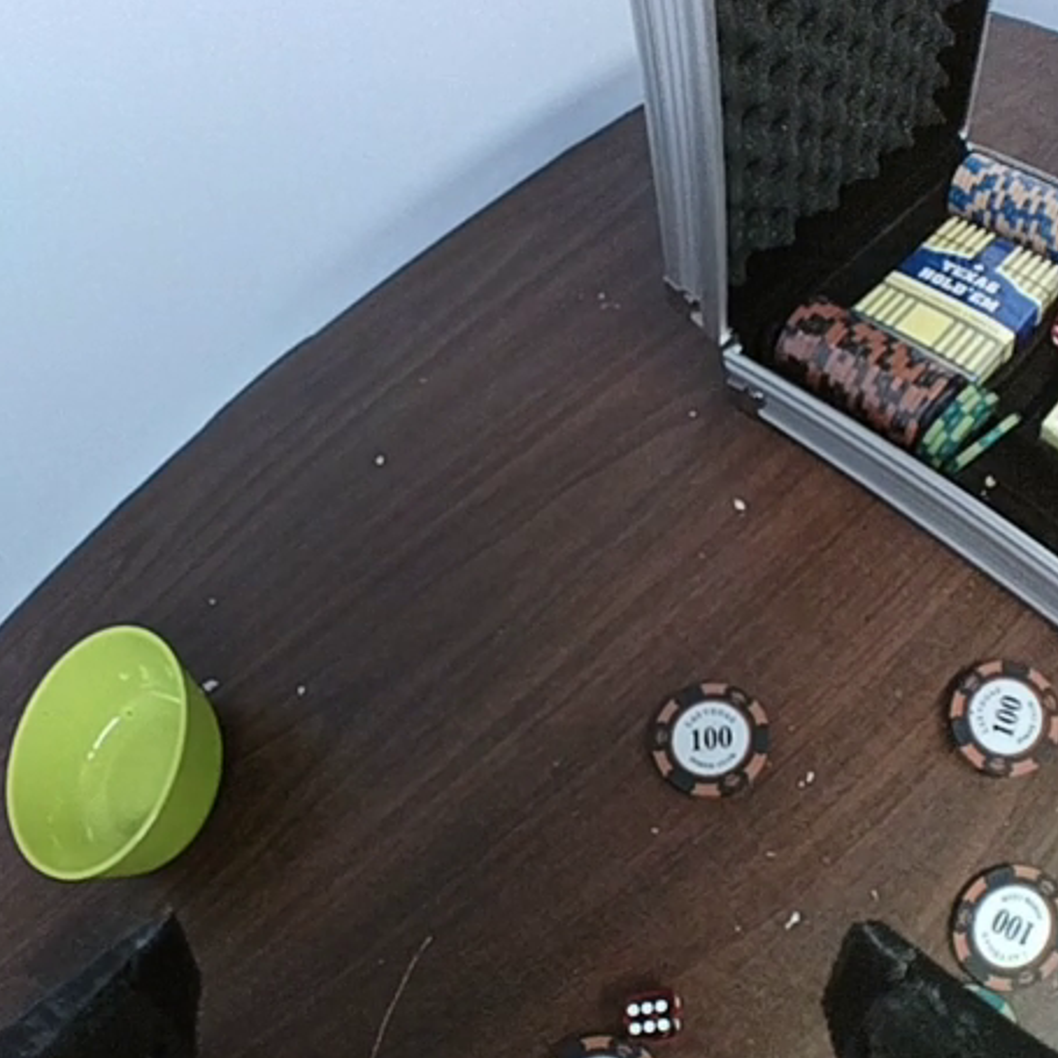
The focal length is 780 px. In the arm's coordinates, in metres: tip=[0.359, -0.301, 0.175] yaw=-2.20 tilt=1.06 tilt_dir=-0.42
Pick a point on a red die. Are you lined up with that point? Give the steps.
Red die: pixel (652, 1014)
Where the gripper would land if it went straight down: (676, 1009)
Gap right in the picture ~ -0.008 m
Gap up in the picture ~ -0.001 m
Picture right, in the arm's axes = (cos(yaw), sin(yaw)) = (cos(-2.20), sin(-2.20)) = (-0.589, -0.808)
Picture up, in the arm's axes = (-sin(yaw), cos(yaw)) = (0.808, -0.589)
Move = gap right * picture right + gap up * picture up = -0.008 * (-0.589, -0.808) + (-0.001) * (0.808, -0.589) = (0.004, 0.007) m
Target = tip + move = (0.359, -0.301) + (0.004, 0.007) = (0.363, -0.294) m
Length of the move = sqrt(0.004**2 + 0.007**2) = 0.008 m
Lined up (within 0.02 m)? 0.008 < 0.02, so yes
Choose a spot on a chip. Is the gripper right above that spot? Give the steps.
Chip: pixel (1012, 914)
Where the gripper would land if it went straight down: (676, 1009)
Gap right in the picture ~ 0.108 m
Gap up in the picture ~ 0.013 m
Picture right, in the arm's axes = (cos(yaw), sin(yaw)) = (cos(-2.20), sin(-2.20)) = (-0.589, -0.808)
Picture up, in the arm's axes = (-sin(yaw), cos(yaw)) = (0.808, -0.589)
Move = gap right * picture right + gap up * picture up = 0.108 * (-0.589, -0.808) + 0.013 * (0.808, -0.589) = (-0.053, -0.095) m
Target = tip + move = (0.359, -0.301) + (-0.053, -0.095) = (0.306, -0.396) m
Length of the move = sqrt((-0.053)**2 + (-0.095)**2) = 0.109 m
Lined up (within 0.02 m)? 0.109 >= 0.02, so no
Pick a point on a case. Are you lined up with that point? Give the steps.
Case: pixel (805, 108)
Where the gripper would land if it went straight down: (676, 1009)
Gap right in the picture ~ 0.106 m
Gap up in the picture ~ 0.281 m
Picture right, in the arm's axes = (cos(yaw), sin(yaw)) = (cos(-2.20), sin(-2.20)) = (-0.589, -0.808)
Picture up, in the arm's axes = (-sin(yaw), cos(yaw)) = (0.808, -0.589)
Move = gap right * picture right + gap up * picture up = 0.106 * (-0.589, -0.808) + 0.281 * (0.808, -0.589) = (0.165, -0.251) m
Target = tip + move = (0.359, -0.301) + (0.165, -0.251) = (0.524, -0.552) m
Length of the move = sqrt(0.165**2 + (-0.251)**2) = 0.300 m
Lined up (within 0.02 m)? 0.300 >= 0.02, so no
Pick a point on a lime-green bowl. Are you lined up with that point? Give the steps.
Lime-green bowl: pixel (115, 759)
Where the gripper would land if it went straight down: (676, 1009)
Gap right in the picture ~ -0.251 m
Gap up in the picture ~ 0.105 m
Picture right, in the arm's axes = (cos(yaw), sin(yaw)) = (cos(-2.20), sin(-2.20)) = (-0.589, -0.808)
Picture up, in the arm's axes = (-sin(yaw), cos(yaw)) = (0.808, -0.589)
Move = gap right * picture right + gap up * picture up = -0.251 * (-0.589, -0.808) + 0.105 * (0.808, -0.589) = (0.233, 0.141) m
Target = tip + move = (0.359, -0.301) + (0.233, 0.141) = (0.592, -0.160) m
Length of the move = sqrt(0.233**2 + 0.141**2) = 0.272 m
Lined up (within 0.02 m)? 0.272 >= 0.02, so no
